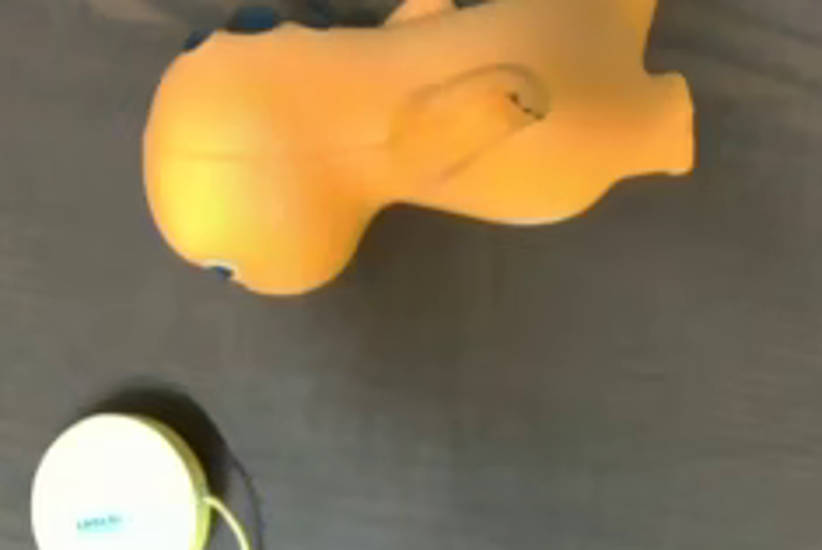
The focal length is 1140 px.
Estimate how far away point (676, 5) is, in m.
0.35
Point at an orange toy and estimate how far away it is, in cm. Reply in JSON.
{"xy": [484, 110], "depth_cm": 25.8}
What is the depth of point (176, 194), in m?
0.28
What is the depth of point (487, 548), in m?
0.32
